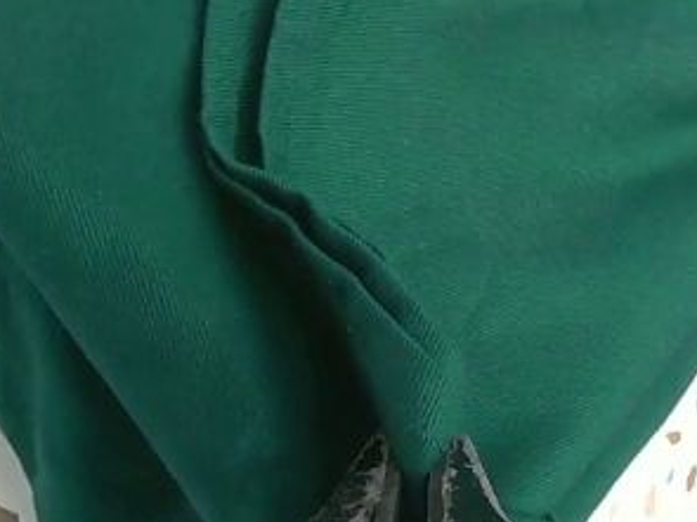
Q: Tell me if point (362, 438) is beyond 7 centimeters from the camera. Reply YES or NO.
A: YES
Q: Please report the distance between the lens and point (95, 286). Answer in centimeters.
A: 15.1 centimeters
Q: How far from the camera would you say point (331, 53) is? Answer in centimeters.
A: 18.5 centimeters
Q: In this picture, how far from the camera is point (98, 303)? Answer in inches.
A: 6.0 inches
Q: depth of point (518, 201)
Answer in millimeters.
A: 194 millimeters
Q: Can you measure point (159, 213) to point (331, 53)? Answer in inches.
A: 2.0 inches
